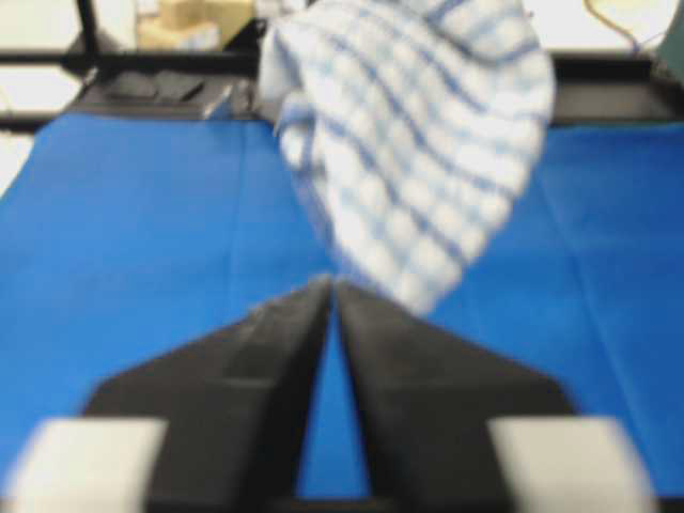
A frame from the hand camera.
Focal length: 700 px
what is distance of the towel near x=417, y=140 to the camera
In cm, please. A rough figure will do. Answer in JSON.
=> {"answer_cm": 23}
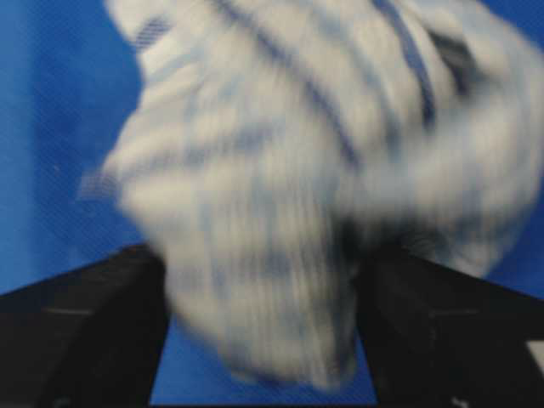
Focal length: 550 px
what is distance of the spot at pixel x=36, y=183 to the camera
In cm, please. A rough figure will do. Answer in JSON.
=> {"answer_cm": 18}
